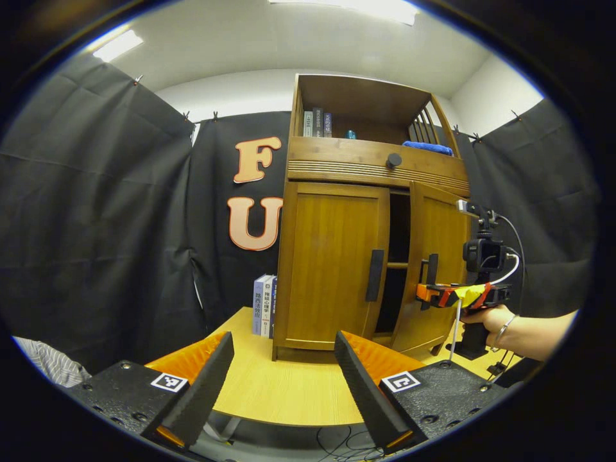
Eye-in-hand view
- Which one is farther, camera-wise: the wooden shoe cabinet near (371,167) or the spot at pixel (144,191)? Don't guess: give "null" if it isn't shown.
- The spot at pixel (144,191)
- From where the camera is, is the spot at pixel (351,211) the more distant one compared to the spot at pixel (360,100)? (Y/N)
- N
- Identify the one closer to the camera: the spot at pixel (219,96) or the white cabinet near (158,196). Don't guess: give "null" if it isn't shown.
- null
- Guess how far the spot at pixel (210,304) is from the lens.
- About 1097mm
